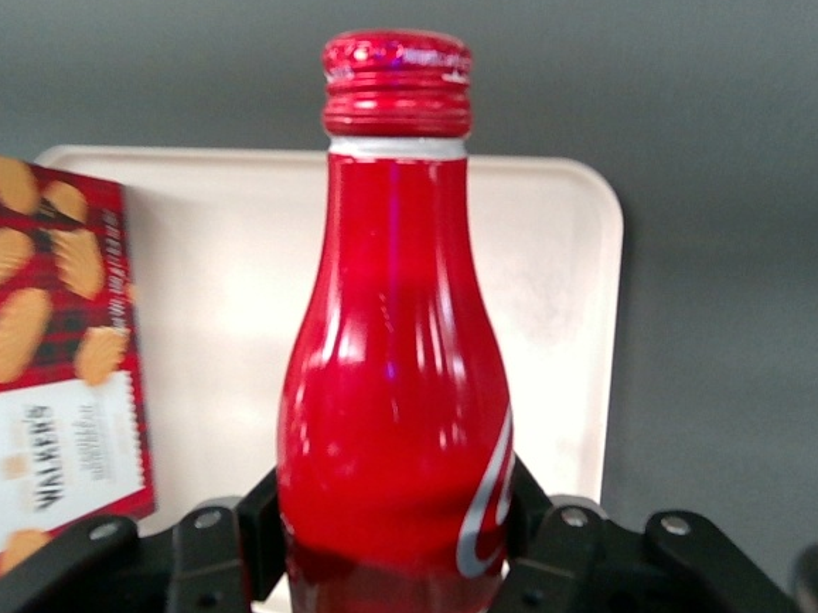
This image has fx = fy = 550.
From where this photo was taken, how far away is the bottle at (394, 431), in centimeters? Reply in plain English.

From the lens, the bottle at (394, 431) is about 9.7 cm away.

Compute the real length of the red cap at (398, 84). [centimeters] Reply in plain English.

The overall length of the red cap at (398, 84) works out to 2.5 cm.

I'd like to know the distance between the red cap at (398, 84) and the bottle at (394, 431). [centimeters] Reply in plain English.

The distance of the red cap at (398, 84) from the bottle at (394, 431) is about 6.0 cm.

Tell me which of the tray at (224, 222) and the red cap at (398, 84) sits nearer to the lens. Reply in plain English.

Of the tray at (224, 222) and the red cap at (398, 84), the shallower in depth is the red cap.

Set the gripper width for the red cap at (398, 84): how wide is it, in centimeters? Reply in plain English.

Side to side, the width of the red cap at (398, 84) is about 1.7 cm.

